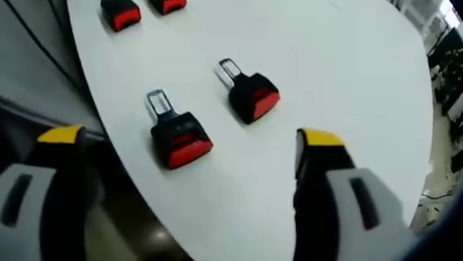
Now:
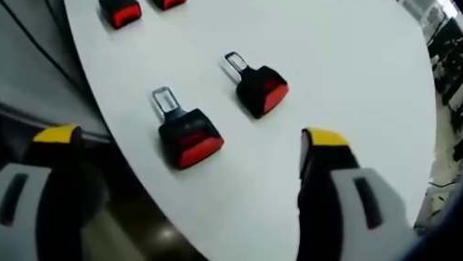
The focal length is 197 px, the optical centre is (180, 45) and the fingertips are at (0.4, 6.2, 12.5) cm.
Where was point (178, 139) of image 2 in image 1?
[168, 139]
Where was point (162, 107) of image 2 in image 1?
[156, 109]
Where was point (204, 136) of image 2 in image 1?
[193, 138]
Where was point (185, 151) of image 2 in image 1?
[174, 152]
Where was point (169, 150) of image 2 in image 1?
[160, 151]
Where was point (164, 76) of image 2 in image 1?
[160, 79]
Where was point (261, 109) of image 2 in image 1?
[251, 115]
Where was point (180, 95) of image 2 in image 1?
[173, 98]
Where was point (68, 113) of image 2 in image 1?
[67, 111]
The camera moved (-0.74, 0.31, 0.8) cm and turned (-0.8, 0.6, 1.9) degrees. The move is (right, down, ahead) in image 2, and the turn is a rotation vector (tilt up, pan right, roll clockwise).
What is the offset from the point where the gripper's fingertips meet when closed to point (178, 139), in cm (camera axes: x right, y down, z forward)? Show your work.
Match in image 1: (168, 139)
Lens distortion: small
Without the rotation = (168, 139) rotated by (0.8, -0.6, -1.9) degrees = (169, 136)
Parallax in x = 169 - 178 = -9 px, too small to triangulate
Estimated depth ≈ 15.5 cm
Right of the camera ≈ -0.2 cm
Down from the camera ≈ 8.1 cm
Offset = (right, down, depth) - fingertips = (-0.2, 8.1, 15.5) - (0.4, 6.2, 12.5) = (-0.6, 1.9, 3.0) cm
Would the fingertips close on that exact spot? no
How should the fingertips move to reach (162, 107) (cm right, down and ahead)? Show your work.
Match in image 1: (156, 109)
Lens distortion: small
Without the rotation = (156, 109) rotated by (0.8, -0.6, -1.9) degrees = (156, 107)
Parallax in x = 156 - 162 = -6 px, too small to triangulate
Estimated depth ≈ 20.3 cm
Right of the camera ≈ -1.9 cm
Down from the camera ≈ 6.7 cm
Offset = (right, down, depth) - fingertips = (-1.9, 6.7, 20.3) - (0.4, 6.2, 12.5) = (-2.3, 0.5, 7.8) cm
Would the fingertips close on that exact spot? no
